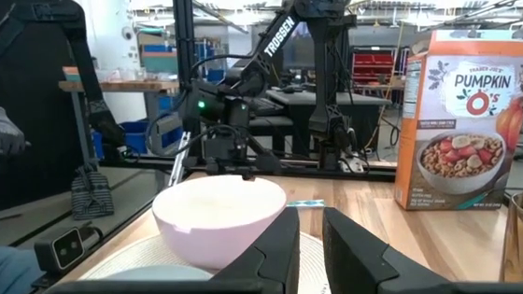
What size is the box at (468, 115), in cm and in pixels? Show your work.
Physical size ≈ 33.7 cm
Edges: (459, 209), (477, 31)
Apparent size = √((477 − 459)² + (209 − 31)²) = 179 px
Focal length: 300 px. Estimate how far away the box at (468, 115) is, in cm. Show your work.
Distance = focal length × physical size / apparent size = 300 × 33.7 / 179 = 56.5 cm
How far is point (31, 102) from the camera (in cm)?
252.0
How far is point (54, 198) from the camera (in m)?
2.958
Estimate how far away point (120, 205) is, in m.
2.837
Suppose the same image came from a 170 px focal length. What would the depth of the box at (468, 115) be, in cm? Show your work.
Distance = focal length × physical size / apparent size = 170 × 33.7 / 179 = 32.0 cm
